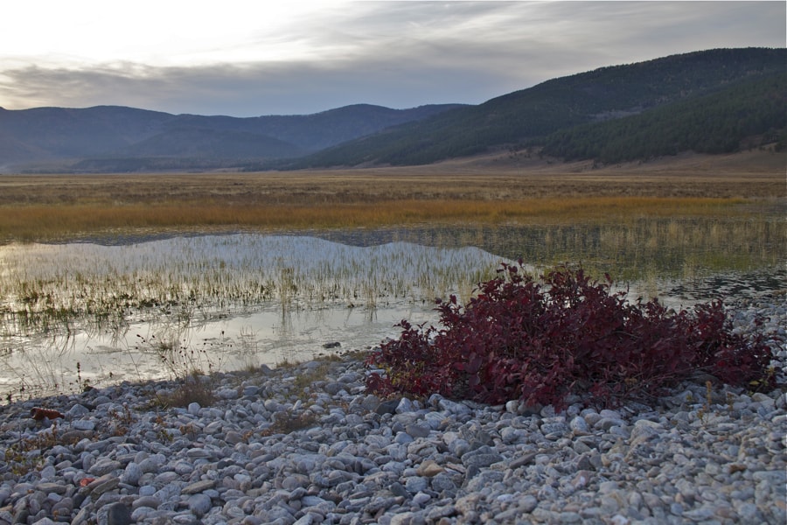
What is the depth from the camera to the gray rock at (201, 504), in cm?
484.0
